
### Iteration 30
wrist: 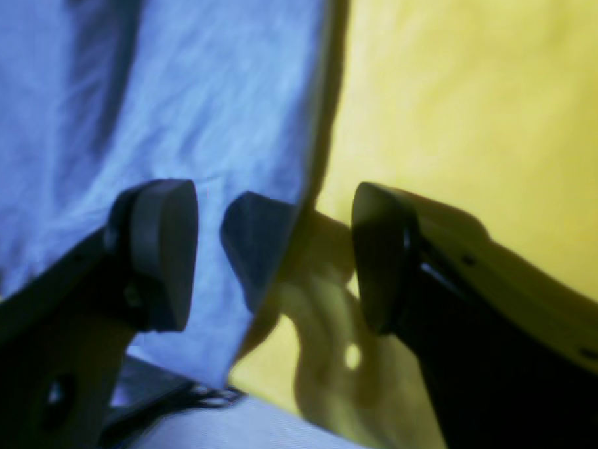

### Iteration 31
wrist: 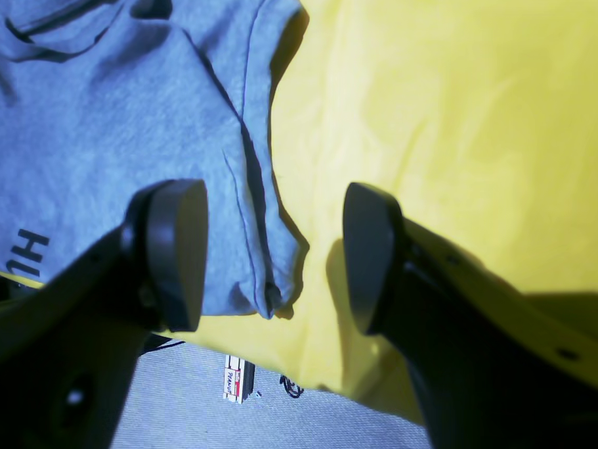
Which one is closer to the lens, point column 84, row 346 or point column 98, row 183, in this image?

point column 84, row 346

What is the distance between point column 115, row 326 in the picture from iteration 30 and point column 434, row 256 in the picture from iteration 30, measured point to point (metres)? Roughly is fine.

0.07 m

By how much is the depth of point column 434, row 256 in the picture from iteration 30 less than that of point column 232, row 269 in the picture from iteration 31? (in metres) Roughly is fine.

0.14 m

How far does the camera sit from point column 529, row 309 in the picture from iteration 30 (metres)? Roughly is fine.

0.06 m

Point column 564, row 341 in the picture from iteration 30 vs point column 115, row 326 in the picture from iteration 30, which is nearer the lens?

point column 564, row 341 in the picture from iteration 30

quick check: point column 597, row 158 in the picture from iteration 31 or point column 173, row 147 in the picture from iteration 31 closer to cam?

point column 597, row 158 in the picture from iteration 31

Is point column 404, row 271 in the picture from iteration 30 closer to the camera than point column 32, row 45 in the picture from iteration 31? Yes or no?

yes

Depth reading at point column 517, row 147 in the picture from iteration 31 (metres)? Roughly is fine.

0.19 m

